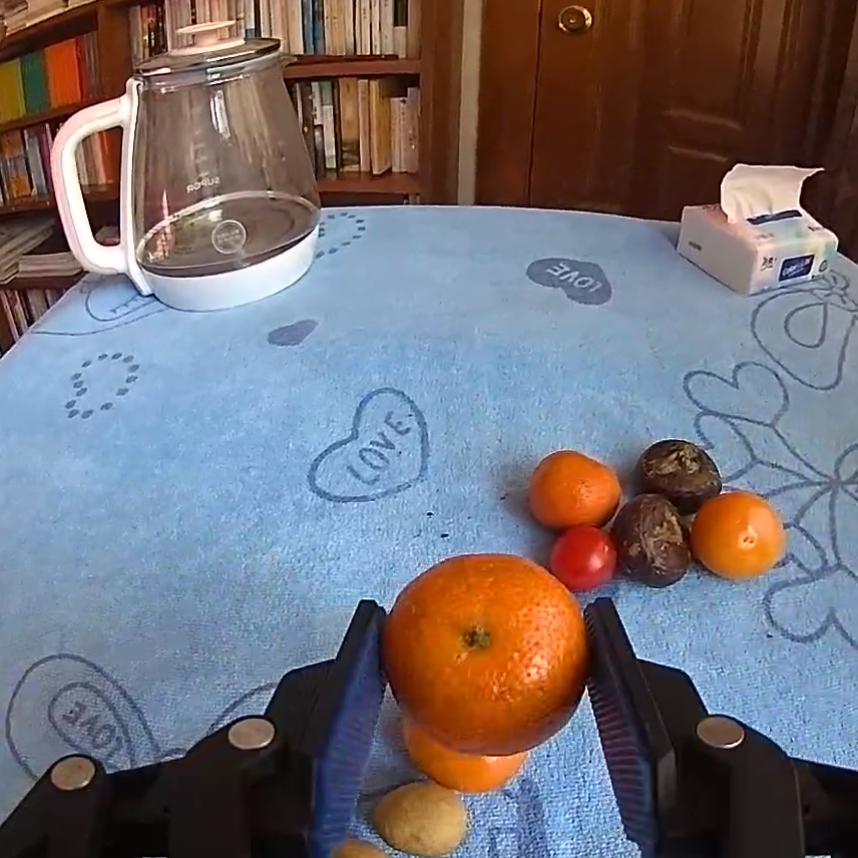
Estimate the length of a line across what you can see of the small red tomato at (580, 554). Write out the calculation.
Physical span ≈ 2.7 cm
Endpoints: (560, 534), (606, 580)
Apparent span = √((606 − 560)² + (580 − 534)²) = 65 px
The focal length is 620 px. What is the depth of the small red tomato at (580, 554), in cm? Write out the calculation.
Depth = focal length × physical span ÷ apparent span = 620 × 2.7 ÷ 65 = 25.8 cm
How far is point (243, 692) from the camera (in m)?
0.208
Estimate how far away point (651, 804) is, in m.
0.066
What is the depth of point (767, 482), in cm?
30.4
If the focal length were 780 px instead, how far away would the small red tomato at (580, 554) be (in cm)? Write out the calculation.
Depth = focal length × physical span ÷ apparent span = 780 × 2.7 ÷ 65 = 32.4 cm
